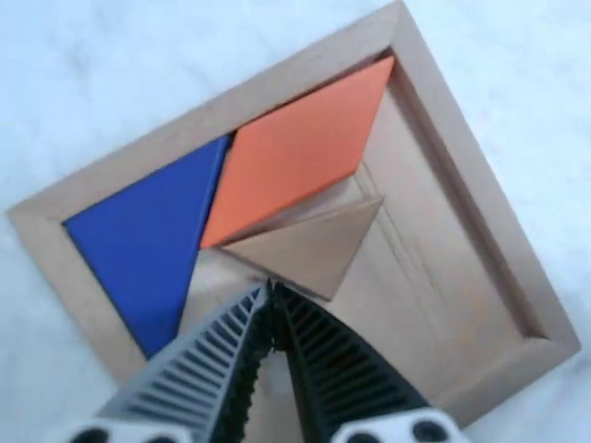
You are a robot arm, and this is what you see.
The blue triangle at (138,248) has a depth from the camera of 5 inches.
The range from the camera to the square wooden tray at (462,165) is 5 inches.
The tan triangle at (304,245) has a depth from the camera of 5 inches.
Relative to the camera, the spot at (133,310) sits at a depth of 5 inches.
